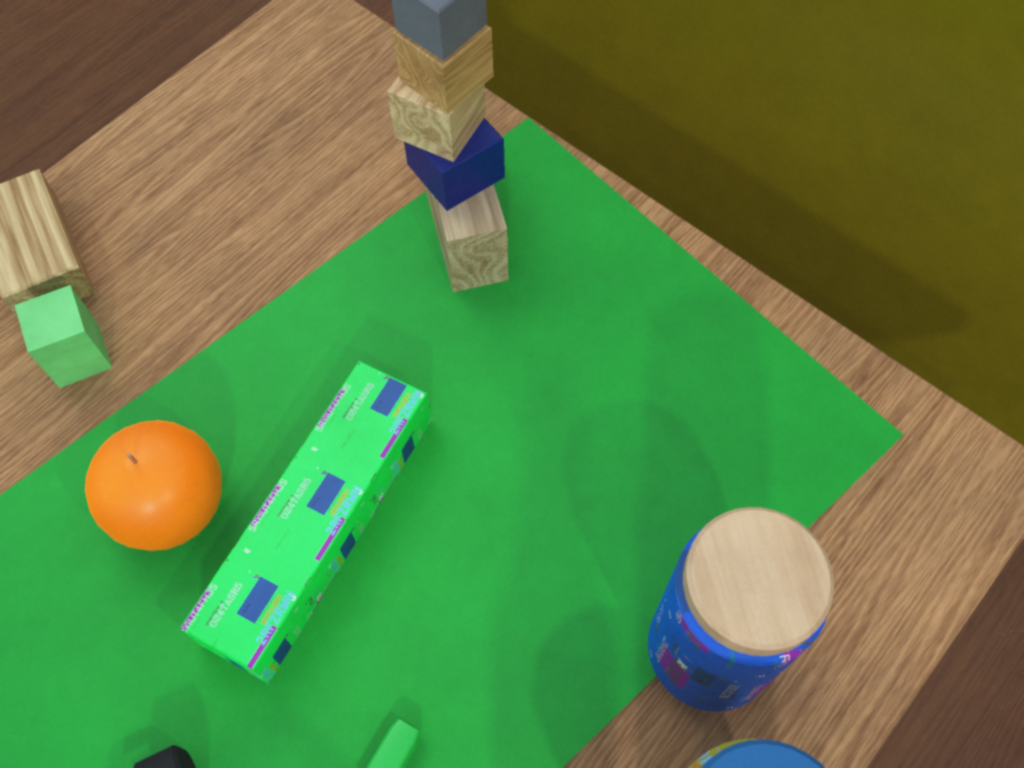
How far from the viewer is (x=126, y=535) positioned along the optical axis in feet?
1.819

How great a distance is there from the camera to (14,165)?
5.385 feet

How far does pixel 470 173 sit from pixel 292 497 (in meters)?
0.214

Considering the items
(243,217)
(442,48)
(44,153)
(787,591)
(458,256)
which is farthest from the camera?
(44,153)

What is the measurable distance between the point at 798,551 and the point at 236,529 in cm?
32.2

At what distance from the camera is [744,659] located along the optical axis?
1.463ft

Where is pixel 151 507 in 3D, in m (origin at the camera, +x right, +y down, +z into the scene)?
(-0.189, 0.065, 0.547)

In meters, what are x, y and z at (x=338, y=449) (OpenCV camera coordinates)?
(-0.097, 0.037, 0.583)

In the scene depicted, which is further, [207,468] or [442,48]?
[207,468]

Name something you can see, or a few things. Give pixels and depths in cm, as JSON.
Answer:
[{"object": "block", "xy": [36, 243], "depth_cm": 65.6}, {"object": "box", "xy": [309, 522], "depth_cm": 56.4}]

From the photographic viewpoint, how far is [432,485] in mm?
613

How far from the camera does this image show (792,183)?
0.869m

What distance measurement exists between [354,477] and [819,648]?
0.890 feet

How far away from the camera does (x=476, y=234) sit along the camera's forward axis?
624mm

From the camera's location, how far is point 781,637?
0.432 meters

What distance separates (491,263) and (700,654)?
0.951ft

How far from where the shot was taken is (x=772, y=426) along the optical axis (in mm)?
628

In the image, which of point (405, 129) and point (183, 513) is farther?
point (405, 129)
